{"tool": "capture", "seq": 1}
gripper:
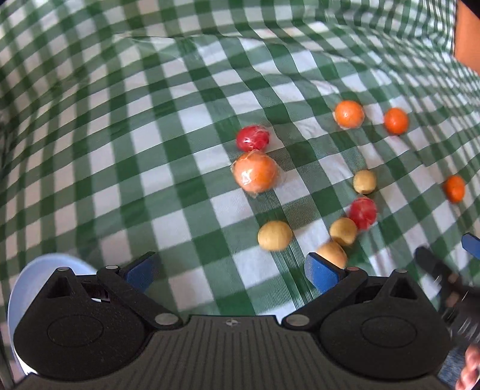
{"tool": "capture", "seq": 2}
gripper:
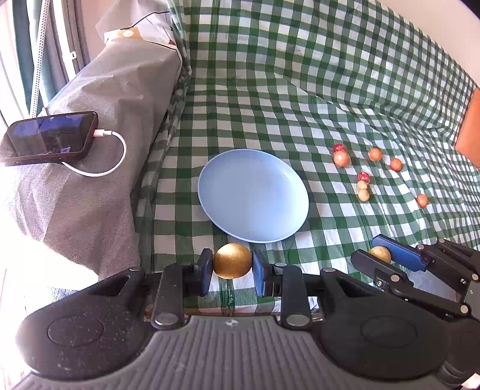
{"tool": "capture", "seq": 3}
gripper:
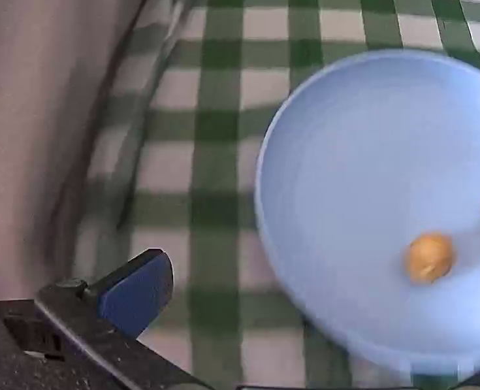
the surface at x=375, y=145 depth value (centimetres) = 28.5
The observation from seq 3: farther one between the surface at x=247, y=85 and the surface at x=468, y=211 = surface at x=247, y=85
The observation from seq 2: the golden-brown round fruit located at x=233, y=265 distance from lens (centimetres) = 12.8
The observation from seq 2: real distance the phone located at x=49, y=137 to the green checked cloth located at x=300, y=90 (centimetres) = 63.1
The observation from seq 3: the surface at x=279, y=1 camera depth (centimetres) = 34.3
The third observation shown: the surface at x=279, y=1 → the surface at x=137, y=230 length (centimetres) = 19.9
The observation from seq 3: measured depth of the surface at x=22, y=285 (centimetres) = 16.8
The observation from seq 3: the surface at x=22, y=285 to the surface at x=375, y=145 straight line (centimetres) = 21.1
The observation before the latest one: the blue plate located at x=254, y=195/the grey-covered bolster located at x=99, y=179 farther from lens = blue plate
